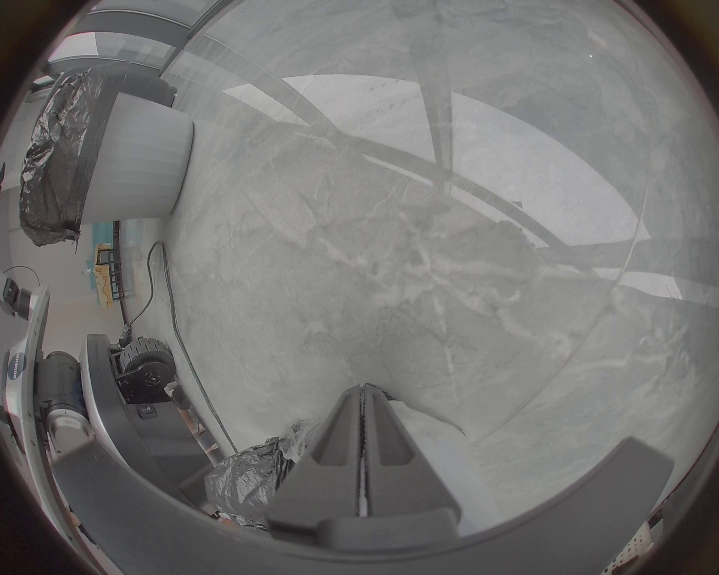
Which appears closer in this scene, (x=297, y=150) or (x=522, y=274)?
(x=522, y=274)

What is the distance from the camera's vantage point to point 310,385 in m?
0.138

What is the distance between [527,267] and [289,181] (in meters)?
0.147

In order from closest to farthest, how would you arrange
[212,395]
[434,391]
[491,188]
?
[491,188]
[434,391]
[212,395]

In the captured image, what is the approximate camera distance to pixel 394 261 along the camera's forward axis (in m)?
0.098

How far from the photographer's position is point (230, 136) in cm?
13.8

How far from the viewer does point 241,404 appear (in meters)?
0.198

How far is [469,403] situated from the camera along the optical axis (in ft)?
0.288

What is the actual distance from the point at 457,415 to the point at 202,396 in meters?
0.409

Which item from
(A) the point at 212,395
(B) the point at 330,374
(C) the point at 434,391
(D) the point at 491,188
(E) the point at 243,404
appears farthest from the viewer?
(A) the point at 212,395

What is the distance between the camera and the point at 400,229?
9.4cm

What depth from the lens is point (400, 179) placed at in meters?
0.089

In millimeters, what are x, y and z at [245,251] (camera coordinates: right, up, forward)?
(-93, 29, 144)

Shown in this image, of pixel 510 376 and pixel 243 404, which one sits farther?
pixel 243 404

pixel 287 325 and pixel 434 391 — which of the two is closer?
pixel 434 391

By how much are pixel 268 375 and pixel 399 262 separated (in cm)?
15.4

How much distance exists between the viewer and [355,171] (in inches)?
3.87

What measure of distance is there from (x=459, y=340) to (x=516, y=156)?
0.303 ft

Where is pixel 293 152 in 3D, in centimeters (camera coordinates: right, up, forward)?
(-4.5, 9.2, 11.3)

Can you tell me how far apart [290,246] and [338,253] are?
0.125 feet

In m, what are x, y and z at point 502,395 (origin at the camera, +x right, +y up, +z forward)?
(0.076, -0.058, 0.079)

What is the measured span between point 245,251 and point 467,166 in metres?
0.162

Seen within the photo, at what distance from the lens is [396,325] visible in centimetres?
10.3
